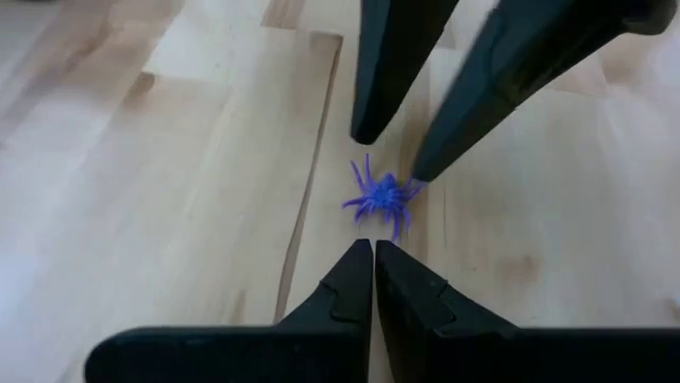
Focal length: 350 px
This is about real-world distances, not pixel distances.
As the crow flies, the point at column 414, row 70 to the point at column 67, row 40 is 16.4 cm.
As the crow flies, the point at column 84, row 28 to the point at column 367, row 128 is 15.4 cm.
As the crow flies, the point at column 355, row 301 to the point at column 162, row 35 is 16.8 cm.
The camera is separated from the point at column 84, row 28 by 16.8 cm.
